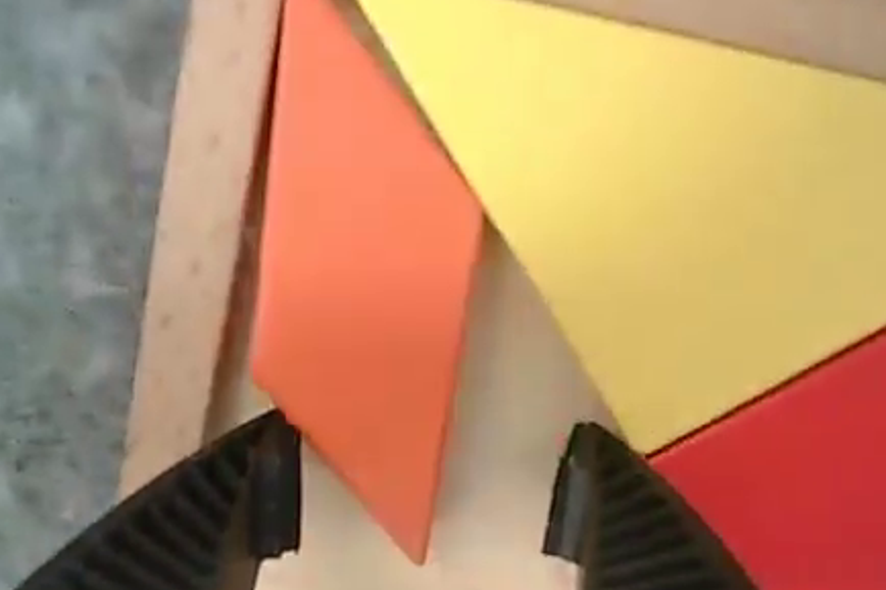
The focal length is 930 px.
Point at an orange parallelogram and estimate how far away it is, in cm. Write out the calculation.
Pixel: (352, 254)
Edge pixels: (261, 252), (474, 271)
Apparent size = sqrt((474 - 261)^2 + (271 - 252)^2) = 214 px
Physical size ≈ 2.7 cm
Depth = focal length * physical size / apparent size = 930 * 2.7 / 214 = 11.7 cm
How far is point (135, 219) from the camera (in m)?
0.122
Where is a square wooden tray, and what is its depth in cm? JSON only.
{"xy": [190, 213], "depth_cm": 11.6}
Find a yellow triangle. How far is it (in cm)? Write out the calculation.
Pixel: (680, 172)
Edge pixels: (605, 397), (688, 39)
Apparent size = sqrt((688 - 605)^2 + (397 - 39)^2) = 367 px
Physical size ≈ 4.3 cm
Depth = focal length * physical size / apparent size = 930 * 4.3 / 367 = 10.9 cm
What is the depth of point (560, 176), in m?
0.109
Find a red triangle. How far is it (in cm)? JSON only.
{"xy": [842, 499], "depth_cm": 11.3}
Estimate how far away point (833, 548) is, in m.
0.115
